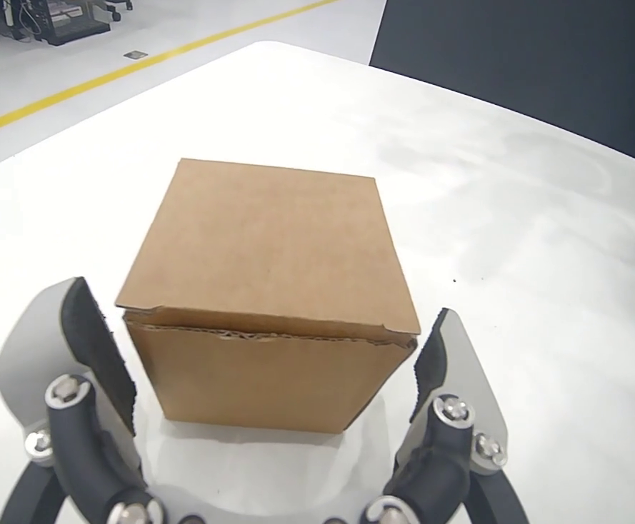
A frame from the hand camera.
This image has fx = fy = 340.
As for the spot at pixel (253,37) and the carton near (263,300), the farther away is the spot at pixel (253,37).
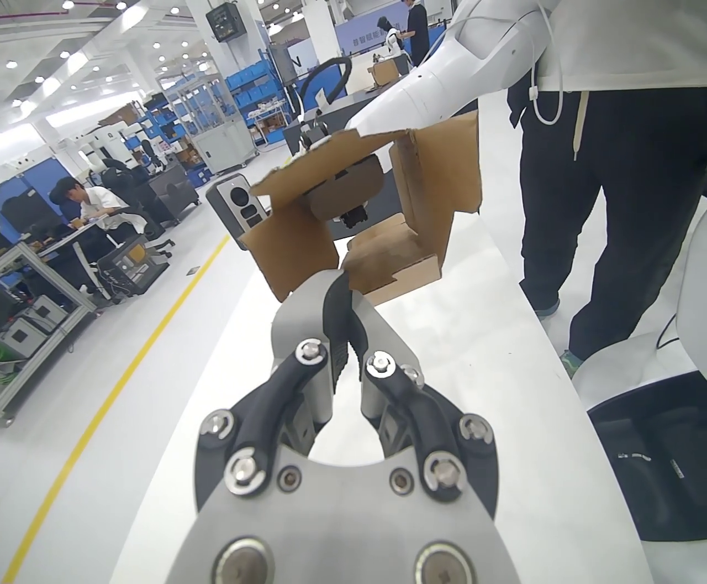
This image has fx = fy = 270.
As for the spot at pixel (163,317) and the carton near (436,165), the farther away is the spot at pixel (163,317).
